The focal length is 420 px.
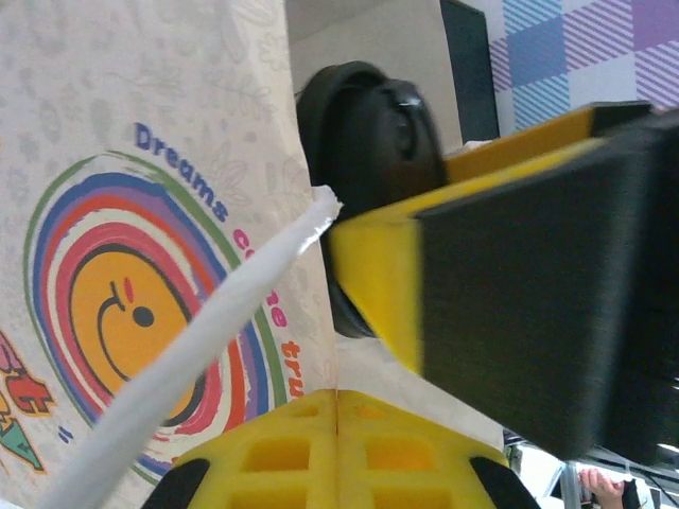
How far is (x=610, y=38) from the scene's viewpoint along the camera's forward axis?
61.2 cm

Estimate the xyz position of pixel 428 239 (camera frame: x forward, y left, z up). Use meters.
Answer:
(0.076, -0.017, 0.003)

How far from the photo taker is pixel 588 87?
64.2 cm

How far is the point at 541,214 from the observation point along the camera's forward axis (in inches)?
2.53

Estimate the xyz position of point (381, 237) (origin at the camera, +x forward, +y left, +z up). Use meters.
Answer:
(0.084, -0.010, 0.004)

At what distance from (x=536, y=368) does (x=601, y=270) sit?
20mm

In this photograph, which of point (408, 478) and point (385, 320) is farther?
point (385, 320)

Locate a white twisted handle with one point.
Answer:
(191,361)

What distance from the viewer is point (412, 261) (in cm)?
7.9

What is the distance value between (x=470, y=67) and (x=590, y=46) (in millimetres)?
185

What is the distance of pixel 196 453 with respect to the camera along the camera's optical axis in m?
0.065

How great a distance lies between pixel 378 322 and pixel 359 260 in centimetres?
1.5

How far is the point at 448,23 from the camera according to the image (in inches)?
23.09

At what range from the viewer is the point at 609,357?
67mm

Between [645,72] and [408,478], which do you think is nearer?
[408,478]

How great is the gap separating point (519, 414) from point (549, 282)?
0.087 ft

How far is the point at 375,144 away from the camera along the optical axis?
11.9 centimetres

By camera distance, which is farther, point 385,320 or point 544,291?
point 385,320
